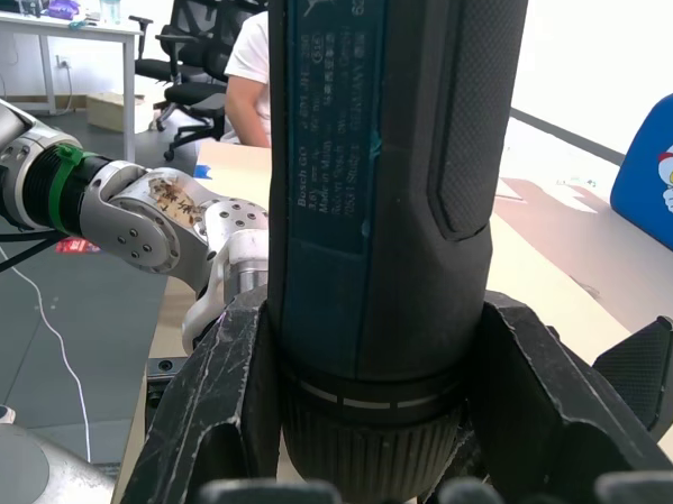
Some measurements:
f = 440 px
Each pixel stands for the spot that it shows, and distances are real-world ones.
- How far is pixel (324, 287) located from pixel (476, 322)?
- 0.028m
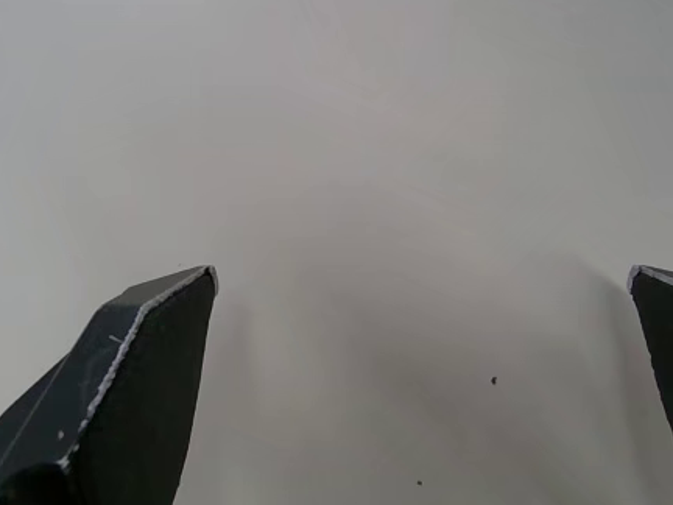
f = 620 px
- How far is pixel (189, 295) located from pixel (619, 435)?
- 0.072m
